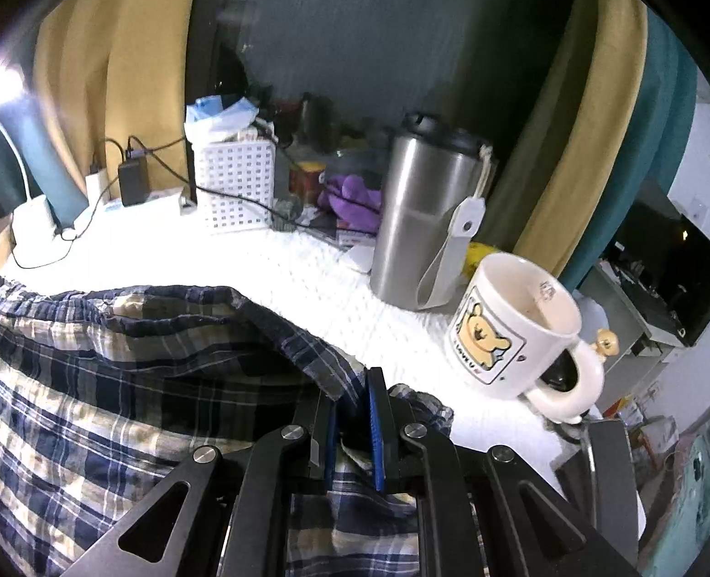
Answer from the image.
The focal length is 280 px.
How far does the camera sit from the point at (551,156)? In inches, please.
That's 15.5 in.
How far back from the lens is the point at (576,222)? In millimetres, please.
Estimated at 380 mm.
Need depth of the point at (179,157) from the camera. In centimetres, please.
The point at (179,157) sits about 32.5 cm away.
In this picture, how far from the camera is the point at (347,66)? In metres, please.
The depth is 0.328 m.
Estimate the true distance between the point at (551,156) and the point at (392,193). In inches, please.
The distance is about 16.9 in.
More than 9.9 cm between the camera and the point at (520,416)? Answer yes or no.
Yes
